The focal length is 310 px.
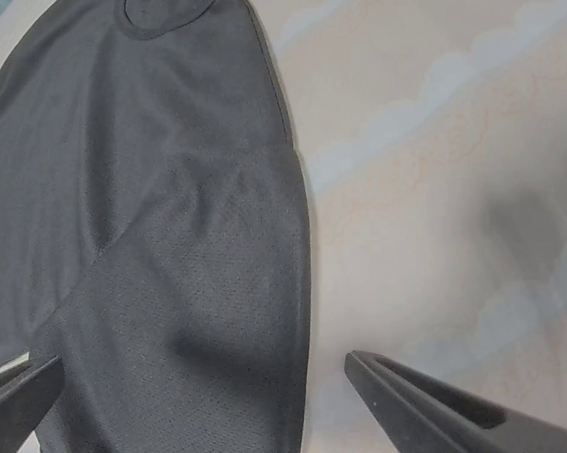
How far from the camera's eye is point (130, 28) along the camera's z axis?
7.71 inches

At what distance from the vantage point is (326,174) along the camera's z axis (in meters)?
0.120

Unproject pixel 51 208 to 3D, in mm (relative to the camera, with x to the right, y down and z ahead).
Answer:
(-157, -11, 173)

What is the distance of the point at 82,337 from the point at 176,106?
0.134m

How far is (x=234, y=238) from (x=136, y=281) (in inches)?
2.06

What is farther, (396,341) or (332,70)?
(332,70)

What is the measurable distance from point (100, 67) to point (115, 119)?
72 millimetres

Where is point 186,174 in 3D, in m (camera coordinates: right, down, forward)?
(-0.044, -0.024, 0.138)

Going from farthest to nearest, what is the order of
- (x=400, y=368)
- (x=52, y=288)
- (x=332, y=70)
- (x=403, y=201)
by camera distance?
1. (x=52, y=288)
2. (x=332, y=70)
3. (x=403, y=201)
4. (x=400, y=368)

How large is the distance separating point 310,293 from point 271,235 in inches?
0.98

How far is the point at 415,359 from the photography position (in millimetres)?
95

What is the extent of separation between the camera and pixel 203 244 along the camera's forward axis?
12.3cm

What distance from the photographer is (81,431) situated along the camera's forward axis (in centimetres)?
11.4

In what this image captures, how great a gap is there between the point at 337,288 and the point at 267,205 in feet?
0.128

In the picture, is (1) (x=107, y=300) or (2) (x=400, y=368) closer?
(2) (x=400, y=368)

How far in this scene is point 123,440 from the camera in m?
0.109

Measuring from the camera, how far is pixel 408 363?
0.312ft

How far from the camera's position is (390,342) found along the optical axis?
0.099 m

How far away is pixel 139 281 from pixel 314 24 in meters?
0.151

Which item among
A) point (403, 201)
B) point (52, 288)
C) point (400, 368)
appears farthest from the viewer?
point (52, 288)

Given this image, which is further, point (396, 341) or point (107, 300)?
point (107, 300)

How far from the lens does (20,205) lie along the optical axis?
0.637 ft

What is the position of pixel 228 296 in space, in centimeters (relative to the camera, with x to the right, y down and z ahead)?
(-1.9, 2.6, 11.2)
